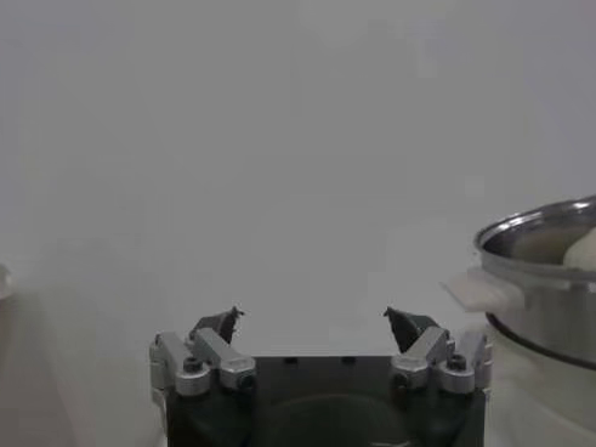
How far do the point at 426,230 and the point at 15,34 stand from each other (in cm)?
69.8

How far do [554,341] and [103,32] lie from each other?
67.0cm

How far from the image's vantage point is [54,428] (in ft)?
2.269

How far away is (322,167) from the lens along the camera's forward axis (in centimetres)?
63.9

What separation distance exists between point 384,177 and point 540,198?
10.63 inches

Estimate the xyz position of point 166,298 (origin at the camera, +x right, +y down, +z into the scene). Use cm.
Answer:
(-21.8, 12.4, 66.0)

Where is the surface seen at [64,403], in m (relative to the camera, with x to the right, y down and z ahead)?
(-0.408, 0.315, 0.684)

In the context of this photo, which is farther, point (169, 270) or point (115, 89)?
point (169, 270)

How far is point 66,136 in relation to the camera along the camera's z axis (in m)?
0.604

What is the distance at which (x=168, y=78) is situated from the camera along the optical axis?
1.971 feet

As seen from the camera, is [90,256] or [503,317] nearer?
[503,317]

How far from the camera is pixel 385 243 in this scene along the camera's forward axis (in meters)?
0.668

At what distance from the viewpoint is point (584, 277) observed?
10.61 inches

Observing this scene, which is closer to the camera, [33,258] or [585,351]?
[585,351]

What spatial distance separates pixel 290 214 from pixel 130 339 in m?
0.345

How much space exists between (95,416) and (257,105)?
1.982 feet

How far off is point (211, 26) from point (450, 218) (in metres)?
0.483

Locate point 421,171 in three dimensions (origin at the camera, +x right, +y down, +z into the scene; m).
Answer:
(0.201, -0.084, 0.651)

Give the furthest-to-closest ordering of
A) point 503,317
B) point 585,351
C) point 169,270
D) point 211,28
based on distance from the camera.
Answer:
point 169,270 → point 211,28 → point 503,317 → point 585,351

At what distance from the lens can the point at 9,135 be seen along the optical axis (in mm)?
597

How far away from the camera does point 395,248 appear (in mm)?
671

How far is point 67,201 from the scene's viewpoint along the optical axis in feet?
2.035

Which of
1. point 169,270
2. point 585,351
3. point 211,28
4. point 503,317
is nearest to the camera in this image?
point 585,351
